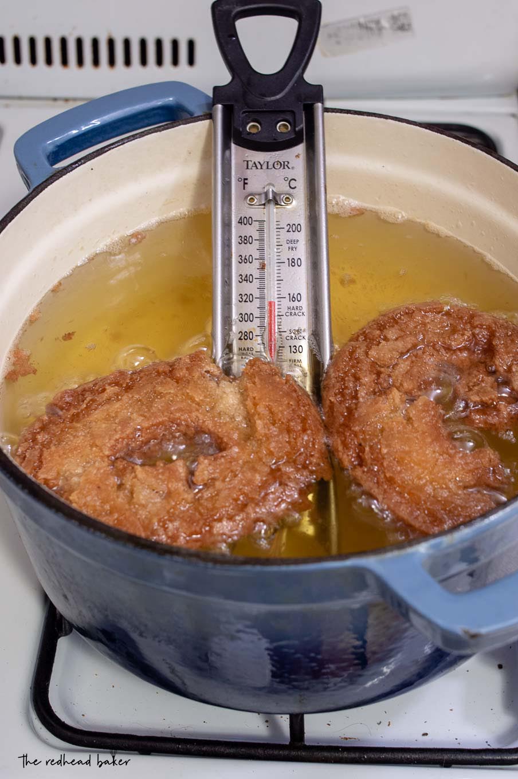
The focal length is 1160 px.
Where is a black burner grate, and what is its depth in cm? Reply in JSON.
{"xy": [466, 134], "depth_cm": 67.0}
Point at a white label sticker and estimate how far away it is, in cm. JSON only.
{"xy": [365, 32], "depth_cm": 65.4}
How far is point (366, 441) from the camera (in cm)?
49.5
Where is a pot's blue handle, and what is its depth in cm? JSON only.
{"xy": [103, 125], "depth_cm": 55.0}
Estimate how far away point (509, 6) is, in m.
0.65
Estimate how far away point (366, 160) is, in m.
0.58
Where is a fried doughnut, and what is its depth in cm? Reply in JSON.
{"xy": [181, 449], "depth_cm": 50.0}
